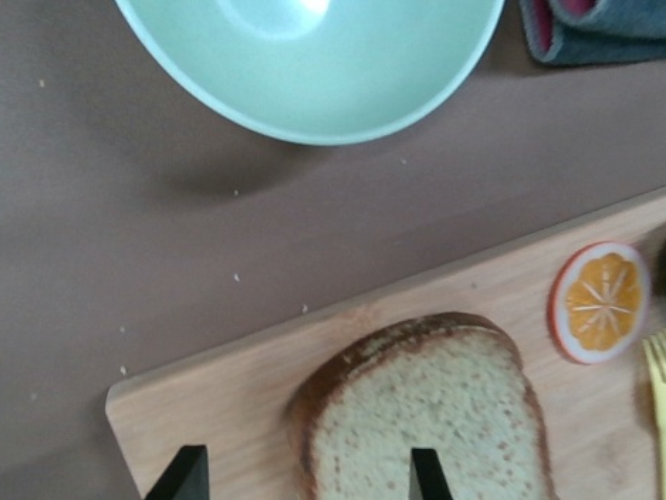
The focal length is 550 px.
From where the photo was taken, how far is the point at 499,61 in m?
0.237

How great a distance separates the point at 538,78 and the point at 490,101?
0.027 meters

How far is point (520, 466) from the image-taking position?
0.238 meters

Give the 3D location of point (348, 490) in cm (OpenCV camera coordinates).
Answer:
(0.6, 9.5, 21.3)

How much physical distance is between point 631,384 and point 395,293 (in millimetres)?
142

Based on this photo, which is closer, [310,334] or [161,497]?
[161,497]

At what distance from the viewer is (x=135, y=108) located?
0.197m

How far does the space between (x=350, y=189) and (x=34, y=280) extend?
121mm

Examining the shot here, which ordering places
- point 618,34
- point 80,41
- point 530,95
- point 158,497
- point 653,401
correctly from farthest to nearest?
1. point 653,401
2. point 530,95
3. point 618,34
4. point 80,41
5. point 158,497

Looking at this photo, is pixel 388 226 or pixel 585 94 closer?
pixel 388 226

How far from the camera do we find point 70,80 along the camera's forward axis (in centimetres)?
18.9

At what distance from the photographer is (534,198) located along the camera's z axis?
0.252m

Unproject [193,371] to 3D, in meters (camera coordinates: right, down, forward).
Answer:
(-0.052, 0.045, 0.205)

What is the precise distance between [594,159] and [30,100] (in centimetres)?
23.7

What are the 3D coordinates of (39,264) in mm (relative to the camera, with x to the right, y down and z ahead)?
(-103, 5, 194)

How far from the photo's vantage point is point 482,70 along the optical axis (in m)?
0.236

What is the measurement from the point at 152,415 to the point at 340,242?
0.098m

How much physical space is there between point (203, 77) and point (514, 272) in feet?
0.504

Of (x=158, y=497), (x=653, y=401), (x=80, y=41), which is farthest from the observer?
(x=653, y=401)

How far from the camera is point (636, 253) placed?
0.254m

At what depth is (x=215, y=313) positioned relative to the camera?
21.6cm

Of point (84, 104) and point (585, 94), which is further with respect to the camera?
point (585, 94)

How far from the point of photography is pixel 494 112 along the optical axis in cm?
24.0
